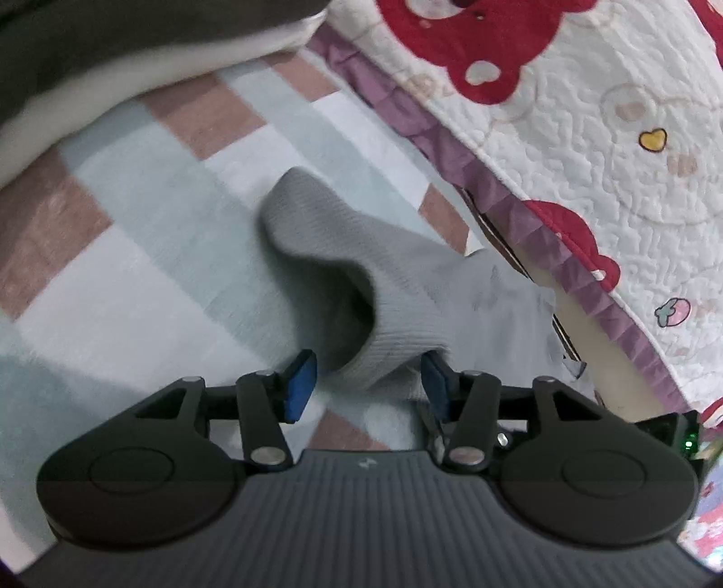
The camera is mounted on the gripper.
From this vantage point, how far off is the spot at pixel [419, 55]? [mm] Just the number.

304

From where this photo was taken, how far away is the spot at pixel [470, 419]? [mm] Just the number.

74

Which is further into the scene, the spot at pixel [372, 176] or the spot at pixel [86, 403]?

spot at pixel [372, 176]

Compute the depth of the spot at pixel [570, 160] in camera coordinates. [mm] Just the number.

312

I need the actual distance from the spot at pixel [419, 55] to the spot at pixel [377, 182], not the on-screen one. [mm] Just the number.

167

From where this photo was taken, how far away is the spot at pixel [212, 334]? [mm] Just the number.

149

